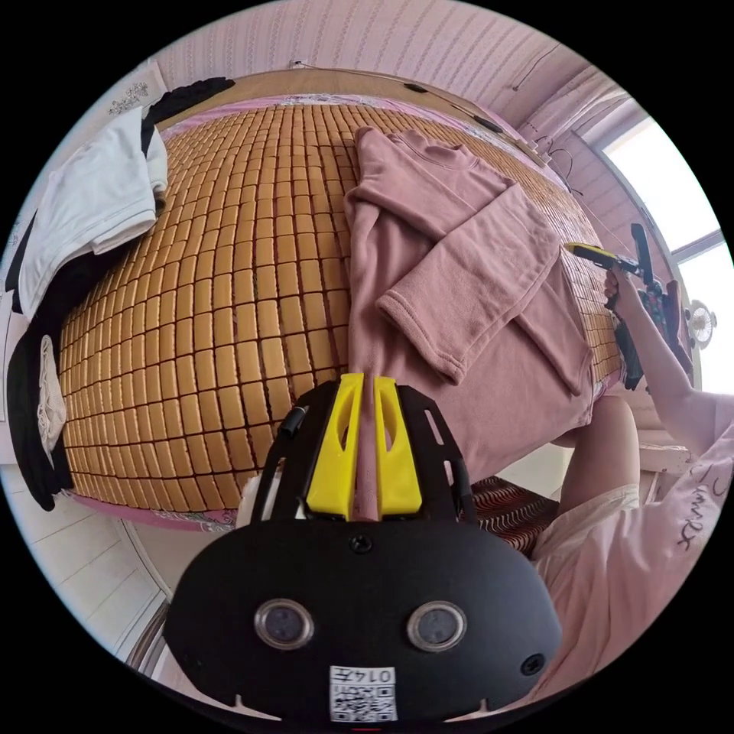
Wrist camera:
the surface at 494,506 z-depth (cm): 35.5
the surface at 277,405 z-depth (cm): 18.3
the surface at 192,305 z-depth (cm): 17.0
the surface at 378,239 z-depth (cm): 21.8
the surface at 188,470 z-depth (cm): 15.3
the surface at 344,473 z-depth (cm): 6.9
